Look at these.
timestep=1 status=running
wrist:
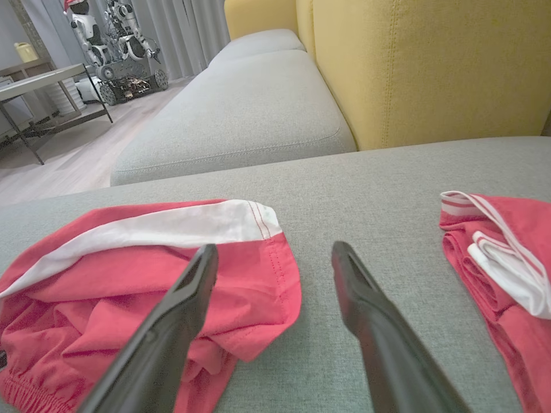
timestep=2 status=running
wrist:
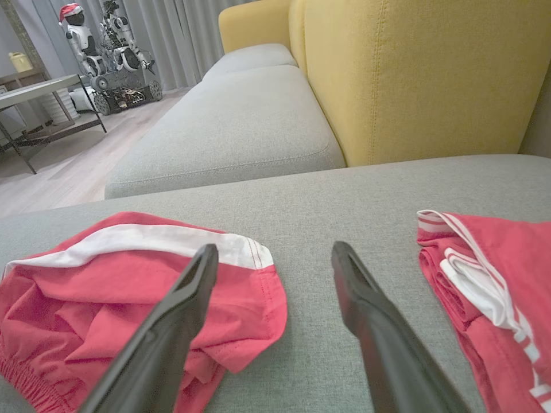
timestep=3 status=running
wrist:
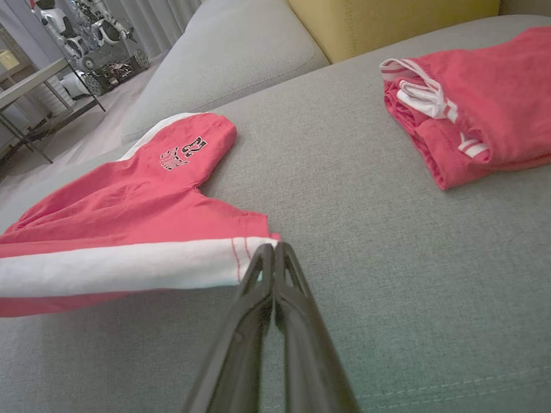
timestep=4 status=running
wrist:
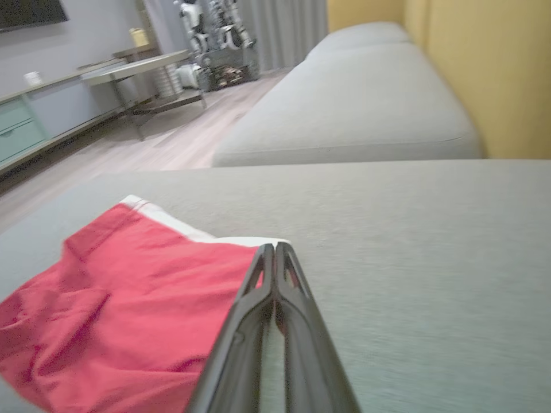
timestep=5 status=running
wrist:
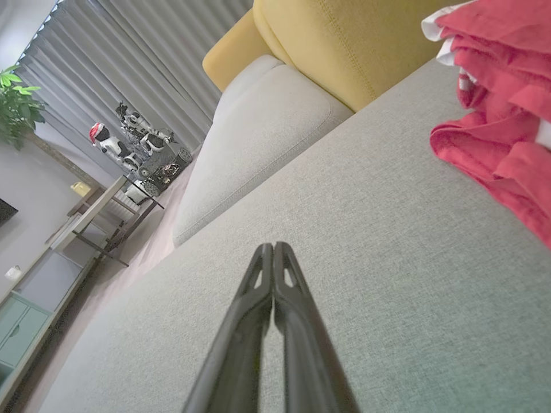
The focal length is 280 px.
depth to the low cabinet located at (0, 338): 1.695 m
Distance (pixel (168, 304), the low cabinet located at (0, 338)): 2.247 m
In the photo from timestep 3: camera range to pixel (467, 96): 0.242 m
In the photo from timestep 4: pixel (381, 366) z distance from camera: 0.164 m
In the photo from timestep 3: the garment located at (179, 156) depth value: 0.355 m
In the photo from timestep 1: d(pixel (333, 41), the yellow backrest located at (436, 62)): 0.445 m
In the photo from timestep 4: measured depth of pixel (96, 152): 2.098 m
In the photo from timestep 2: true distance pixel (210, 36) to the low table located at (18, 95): 2.233 m
